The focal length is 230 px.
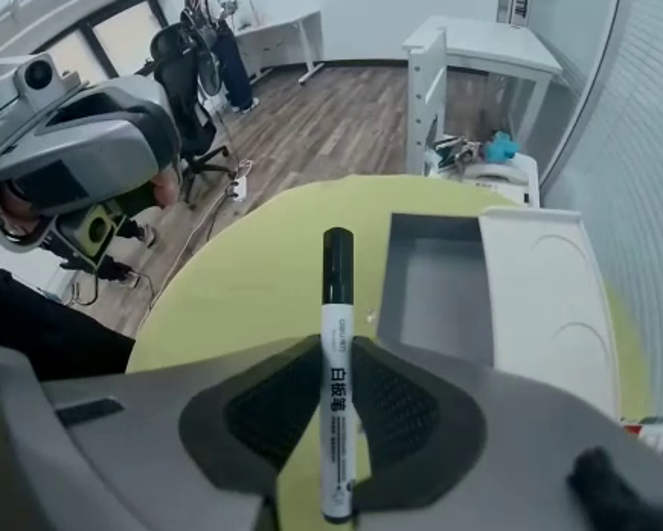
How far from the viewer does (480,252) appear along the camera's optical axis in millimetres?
279

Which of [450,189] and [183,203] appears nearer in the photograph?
[450,189]

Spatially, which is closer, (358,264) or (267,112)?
(358,264)

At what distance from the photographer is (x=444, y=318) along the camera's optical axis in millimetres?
264

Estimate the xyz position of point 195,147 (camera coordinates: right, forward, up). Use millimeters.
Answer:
(-943, 1303, 775)

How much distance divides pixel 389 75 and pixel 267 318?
111.17 inches

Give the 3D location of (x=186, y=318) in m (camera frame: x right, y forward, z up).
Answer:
(-0.233, 0.343, -0.092)

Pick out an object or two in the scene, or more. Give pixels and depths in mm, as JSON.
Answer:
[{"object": "white lid", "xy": [538, 293], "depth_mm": 187}, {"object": "open box", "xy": [436, 287], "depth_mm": 281}, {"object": "white marker", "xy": [336, 370], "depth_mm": 113}]

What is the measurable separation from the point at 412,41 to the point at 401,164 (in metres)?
0.809

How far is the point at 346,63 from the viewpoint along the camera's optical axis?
2.221 metres

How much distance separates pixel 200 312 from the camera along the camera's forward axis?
0.343 meters

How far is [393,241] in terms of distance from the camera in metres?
0.314

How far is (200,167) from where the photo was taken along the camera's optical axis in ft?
5.150

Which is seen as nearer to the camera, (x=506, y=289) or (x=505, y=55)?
(x=506, y=289)

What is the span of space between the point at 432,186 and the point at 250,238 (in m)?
0.329

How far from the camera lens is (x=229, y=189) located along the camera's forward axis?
155.8 cm

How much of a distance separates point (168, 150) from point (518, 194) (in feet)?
2.641

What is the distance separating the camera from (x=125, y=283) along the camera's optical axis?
1401mm
